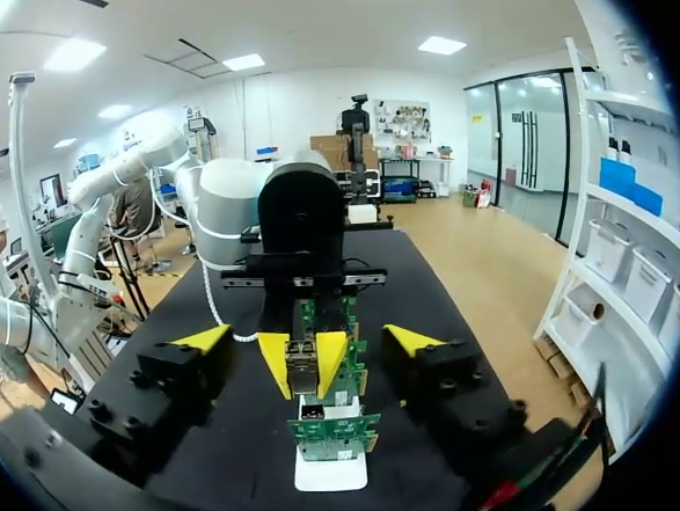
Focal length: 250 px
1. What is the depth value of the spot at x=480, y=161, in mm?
About 3935 millimetres from the camera.
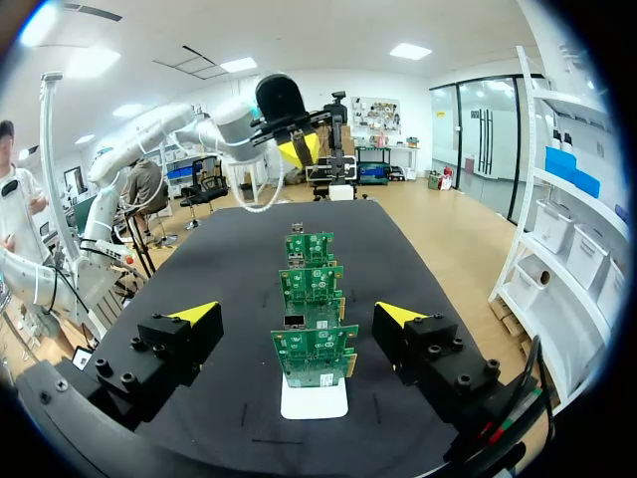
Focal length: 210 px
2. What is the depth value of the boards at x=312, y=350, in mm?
About 151 millimetres from the camera.
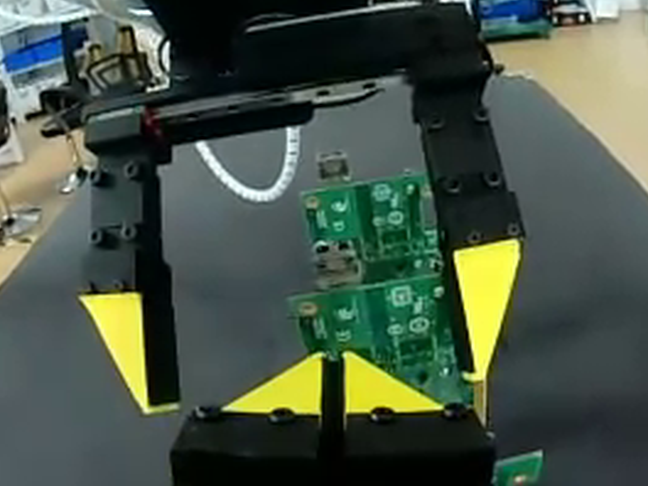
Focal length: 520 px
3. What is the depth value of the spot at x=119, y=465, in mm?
About 300 millimetres from the camera.
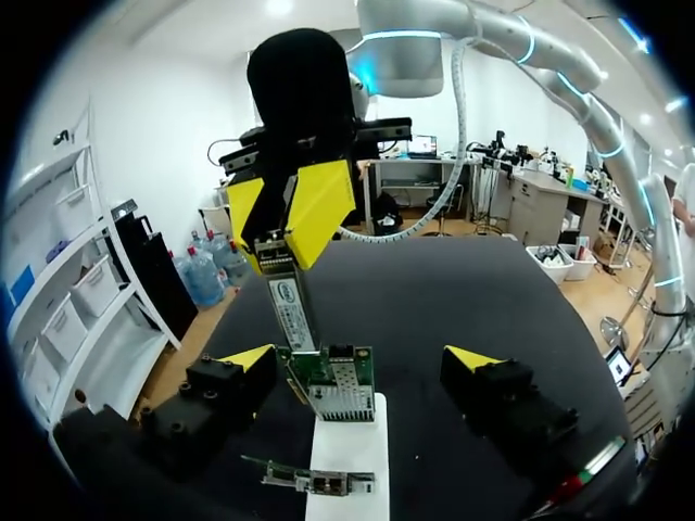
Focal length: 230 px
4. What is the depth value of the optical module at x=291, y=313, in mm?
About 115 millimetres from the camera.
